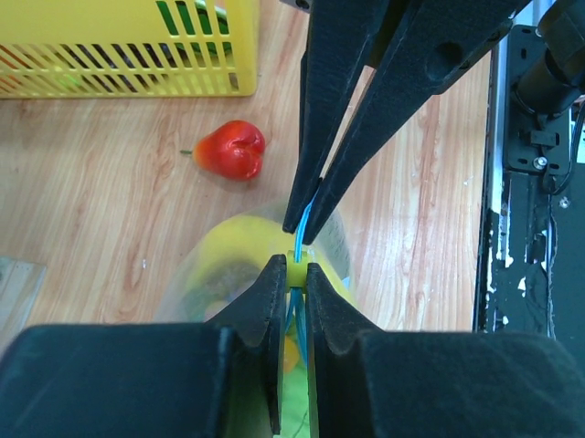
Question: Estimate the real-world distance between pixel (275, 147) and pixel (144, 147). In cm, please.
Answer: 15.4 centimeters

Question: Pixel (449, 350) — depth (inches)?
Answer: 1.3 inches

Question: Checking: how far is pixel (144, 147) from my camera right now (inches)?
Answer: 16.5 inches

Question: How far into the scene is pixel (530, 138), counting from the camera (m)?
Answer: 0.400 meters

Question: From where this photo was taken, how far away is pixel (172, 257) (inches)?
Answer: 15.2 inches

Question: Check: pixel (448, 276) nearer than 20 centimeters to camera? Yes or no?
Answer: No

